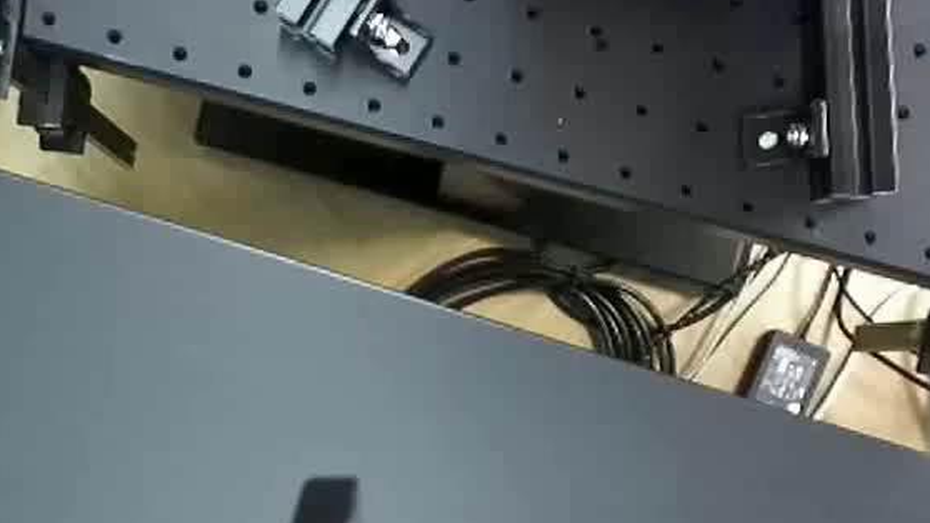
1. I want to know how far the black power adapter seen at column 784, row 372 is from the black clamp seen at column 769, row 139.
~30.7 inches
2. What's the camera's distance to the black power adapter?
~52.3 inches
